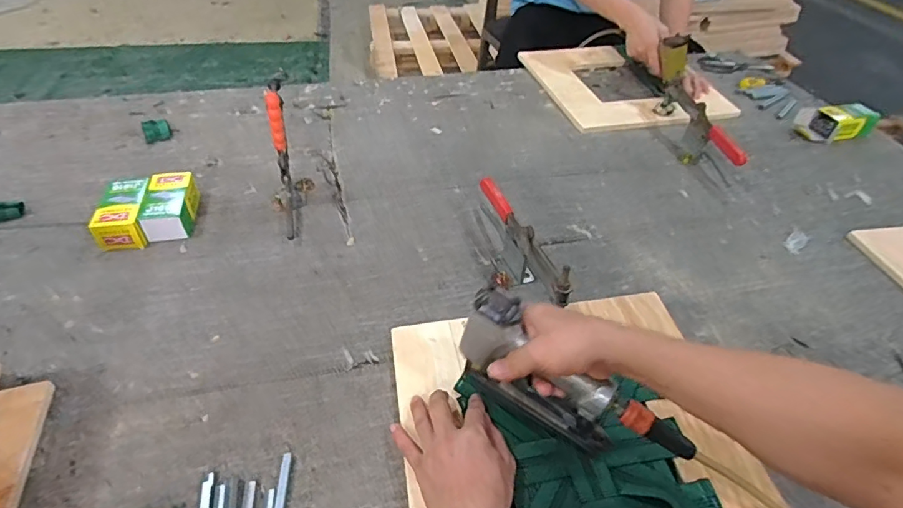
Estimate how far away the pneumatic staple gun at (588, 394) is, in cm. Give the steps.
Opposite edges: (482, 289), (689, 460)
Real span ≈ 28.8 cm
Span in the image = √((689 - 482)² + (460 - 289)²) = 268 px
Focal length ≈ 490 px
Distance = focal length · real span / span in the image = 490 · 28.8 / 268 = 52.7 cm
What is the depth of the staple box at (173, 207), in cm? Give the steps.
Opposite edges: (169, 172), (169, 240)
Real span ≈ 11.5 cm
Span in the image = 240 - 172 = 68 px
Distance = focal length · real span / span in the image = 490 · 11.5 / 68 = 82.9 cm
